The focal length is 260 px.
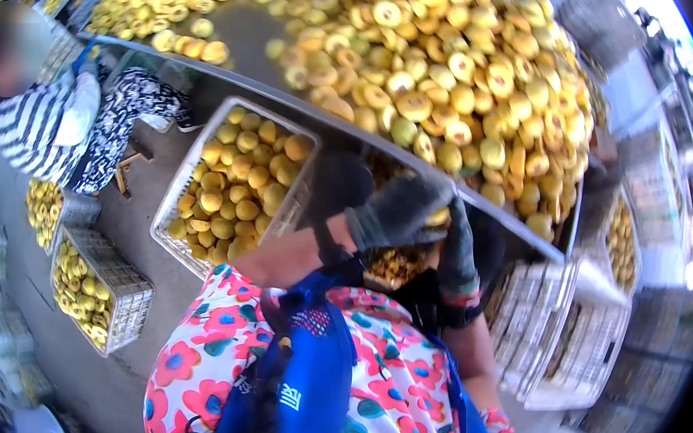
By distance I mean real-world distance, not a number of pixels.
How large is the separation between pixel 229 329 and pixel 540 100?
734 mm

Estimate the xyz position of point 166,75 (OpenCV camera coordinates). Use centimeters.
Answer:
(-79.3, -61.9, 81.8)

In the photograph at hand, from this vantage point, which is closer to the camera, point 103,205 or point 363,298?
point 363,298

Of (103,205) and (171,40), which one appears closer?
(171,40)

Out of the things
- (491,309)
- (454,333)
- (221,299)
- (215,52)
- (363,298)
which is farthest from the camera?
(491,309)

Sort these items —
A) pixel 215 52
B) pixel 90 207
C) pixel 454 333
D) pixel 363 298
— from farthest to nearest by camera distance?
pixel 90 207, pixel 215 52, pixel 363 298, pixel 454 333

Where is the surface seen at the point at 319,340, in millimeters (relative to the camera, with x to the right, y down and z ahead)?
(-28, 135, 258)

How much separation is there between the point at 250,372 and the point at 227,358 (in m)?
0.024

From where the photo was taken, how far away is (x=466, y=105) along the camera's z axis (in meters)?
0.533

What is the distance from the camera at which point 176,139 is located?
3.117 feet

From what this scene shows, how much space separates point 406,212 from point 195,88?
117.4cm

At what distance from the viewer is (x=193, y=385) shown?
0.140 meters

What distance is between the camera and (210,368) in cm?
16.4

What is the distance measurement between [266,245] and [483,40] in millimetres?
641

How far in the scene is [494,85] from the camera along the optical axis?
18.78 inches

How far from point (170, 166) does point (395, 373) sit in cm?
118.1

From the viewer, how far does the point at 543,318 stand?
44.6 centimetres

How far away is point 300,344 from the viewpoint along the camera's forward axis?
239mm

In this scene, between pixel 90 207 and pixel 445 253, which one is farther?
pixel 90 207

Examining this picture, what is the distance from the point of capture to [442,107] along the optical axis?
1.759 feet

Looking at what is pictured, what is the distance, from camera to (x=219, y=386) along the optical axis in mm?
146

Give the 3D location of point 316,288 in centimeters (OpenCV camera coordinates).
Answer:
(-4.5, 11.2, 39.4)

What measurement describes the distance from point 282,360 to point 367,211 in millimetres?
229
